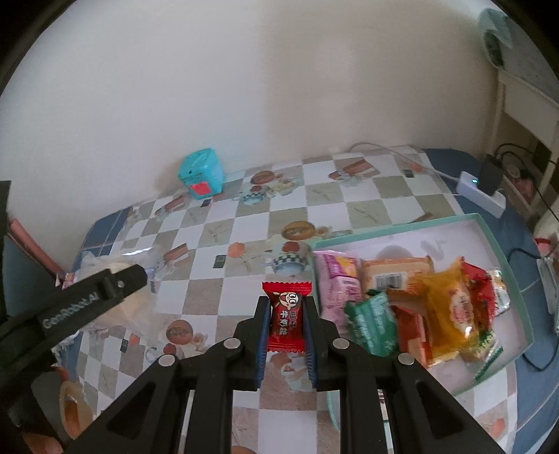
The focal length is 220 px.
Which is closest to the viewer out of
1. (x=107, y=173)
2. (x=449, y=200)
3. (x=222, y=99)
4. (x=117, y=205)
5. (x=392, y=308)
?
(x=392, y=308)

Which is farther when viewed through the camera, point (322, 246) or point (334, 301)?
point (322, 246)

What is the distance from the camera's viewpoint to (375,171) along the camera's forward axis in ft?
1.261

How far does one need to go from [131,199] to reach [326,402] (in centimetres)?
70.1

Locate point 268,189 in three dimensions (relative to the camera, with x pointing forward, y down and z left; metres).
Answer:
(0.421, -0.113, 0.029)

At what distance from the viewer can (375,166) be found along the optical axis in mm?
390

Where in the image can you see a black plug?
(484, 187)

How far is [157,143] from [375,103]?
0.503 m

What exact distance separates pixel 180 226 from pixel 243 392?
13.58 inches

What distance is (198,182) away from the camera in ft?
1.358

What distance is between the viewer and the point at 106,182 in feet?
1.560

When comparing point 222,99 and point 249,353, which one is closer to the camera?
point 249,353

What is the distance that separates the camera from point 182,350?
25.8cm

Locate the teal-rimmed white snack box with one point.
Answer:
[489, 227]

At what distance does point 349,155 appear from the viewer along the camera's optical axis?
0.417 meters

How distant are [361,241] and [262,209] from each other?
0.190m

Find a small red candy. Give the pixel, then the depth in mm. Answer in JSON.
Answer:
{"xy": [285, 320], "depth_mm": 107}

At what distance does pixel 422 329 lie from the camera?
17.0 cm

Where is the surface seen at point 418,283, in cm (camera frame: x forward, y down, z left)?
(20.6, 4.2, -15.3)

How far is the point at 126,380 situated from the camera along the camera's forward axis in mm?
233
